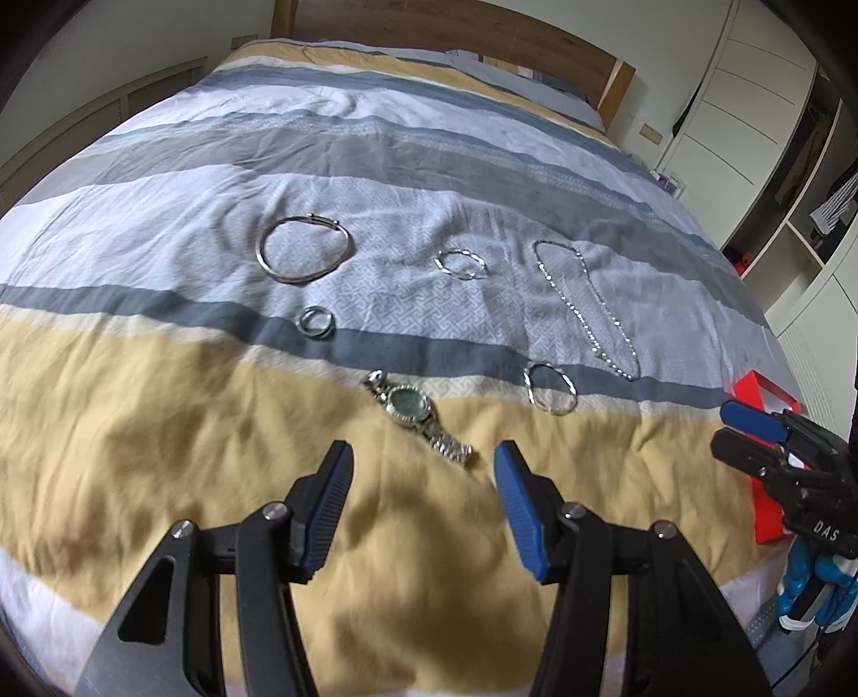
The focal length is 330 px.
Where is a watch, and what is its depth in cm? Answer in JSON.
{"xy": [406, 405], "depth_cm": 16.7}
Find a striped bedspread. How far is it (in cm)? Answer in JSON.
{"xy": [165, 390], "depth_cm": 12.2}
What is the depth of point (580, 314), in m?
0.25
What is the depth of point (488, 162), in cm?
39.6
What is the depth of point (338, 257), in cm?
21.4
